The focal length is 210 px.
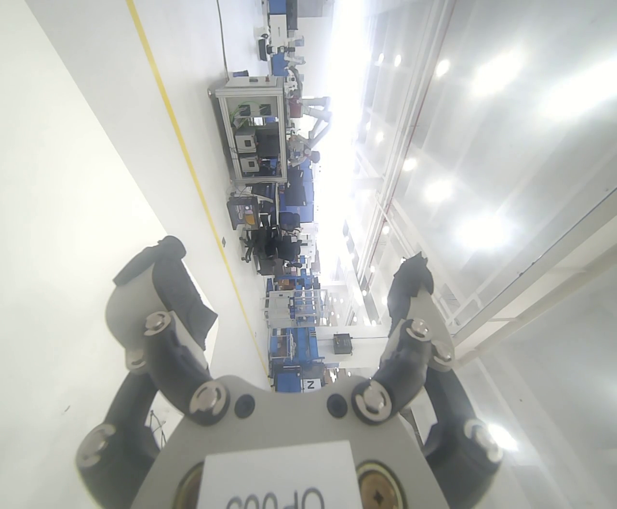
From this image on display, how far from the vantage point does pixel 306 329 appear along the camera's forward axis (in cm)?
645.7

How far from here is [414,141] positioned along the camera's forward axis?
4.701 meters

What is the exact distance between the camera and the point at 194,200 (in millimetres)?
2233

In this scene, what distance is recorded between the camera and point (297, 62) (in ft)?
14.086

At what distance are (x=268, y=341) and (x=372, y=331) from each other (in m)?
3.216

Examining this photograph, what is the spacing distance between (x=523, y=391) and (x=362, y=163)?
5507 mm

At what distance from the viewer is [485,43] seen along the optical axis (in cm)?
319.0

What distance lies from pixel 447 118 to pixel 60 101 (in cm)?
525.1

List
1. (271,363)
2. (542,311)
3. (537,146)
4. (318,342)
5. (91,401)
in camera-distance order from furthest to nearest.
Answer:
(318,342)
(271,363)
(542,311)
(537,146)
(91,401)

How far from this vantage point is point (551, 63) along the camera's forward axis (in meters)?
2.551

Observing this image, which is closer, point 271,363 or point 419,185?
point 419,185

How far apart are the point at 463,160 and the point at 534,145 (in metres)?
0.968

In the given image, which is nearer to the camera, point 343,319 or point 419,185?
point 419,185

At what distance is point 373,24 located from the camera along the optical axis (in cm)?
446.1

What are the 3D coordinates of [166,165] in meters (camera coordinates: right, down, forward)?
(-1.078, -0.723, 1.775)

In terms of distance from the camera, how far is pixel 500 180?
3259 mm

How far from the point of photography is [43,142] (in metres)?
0.295

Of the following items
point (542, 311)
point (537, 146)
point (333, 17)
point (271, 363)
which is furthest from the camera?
point (271, 363)

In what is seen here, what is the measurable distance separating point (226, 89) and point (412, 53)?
12.760 feet

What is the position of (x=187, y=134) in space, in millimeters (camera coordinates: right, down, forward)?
(-1081, -1165, 2125)

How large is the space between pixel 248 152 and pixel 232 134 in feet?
1.008

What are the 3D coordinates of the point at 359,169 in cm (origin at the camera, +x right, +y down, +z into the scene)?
(165.0, -217.8, 565.4)

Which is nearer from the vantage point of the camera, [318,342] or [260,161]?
[260,161]
